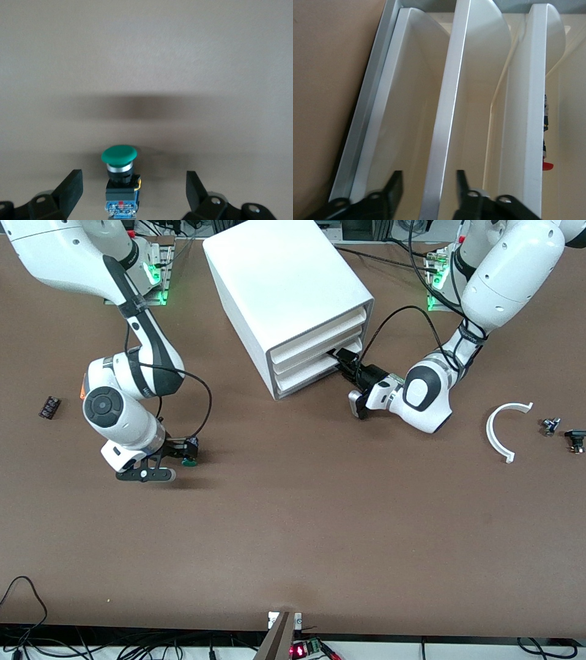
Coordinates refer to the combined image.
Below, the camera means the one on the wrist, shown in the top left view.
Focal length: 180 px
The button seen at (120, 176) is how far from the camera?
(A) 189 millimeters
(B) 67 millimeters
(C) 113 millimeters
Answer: A
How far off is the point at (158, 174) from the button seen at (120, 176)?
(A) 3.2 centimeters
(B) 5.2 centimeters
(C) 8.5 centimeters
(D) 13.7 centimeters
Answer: B
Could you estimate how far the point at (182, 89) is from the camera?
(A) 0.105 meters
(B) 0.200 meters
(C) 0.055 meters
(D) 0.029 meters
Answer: B
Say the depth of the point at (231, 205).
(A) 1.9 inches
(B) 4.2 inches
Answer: B
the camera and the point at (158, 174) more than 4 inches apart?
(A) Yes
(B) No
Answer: A
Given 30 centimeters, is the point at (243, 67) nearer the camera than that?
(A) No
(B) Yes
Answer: B
